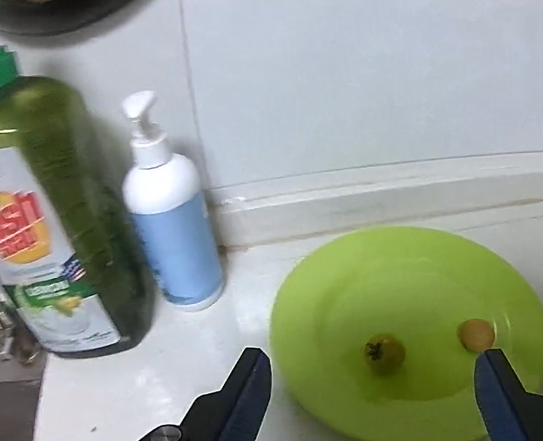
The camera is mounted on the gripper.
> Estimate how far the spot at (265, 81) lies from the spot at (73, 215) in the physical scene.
19 cm
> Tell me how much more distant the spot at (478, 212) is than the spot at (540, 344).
17 cm
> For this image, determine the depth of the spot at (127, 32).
30 cm
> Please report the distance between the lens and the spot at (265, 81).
34 cm
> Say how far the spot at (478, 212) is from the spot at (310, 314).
24 cm
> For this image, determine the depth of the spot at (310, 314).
32 cm
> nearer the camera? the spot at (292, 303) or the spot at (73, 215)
the spot at (73, 215)
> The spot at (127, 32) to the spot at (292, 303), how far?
26 cm
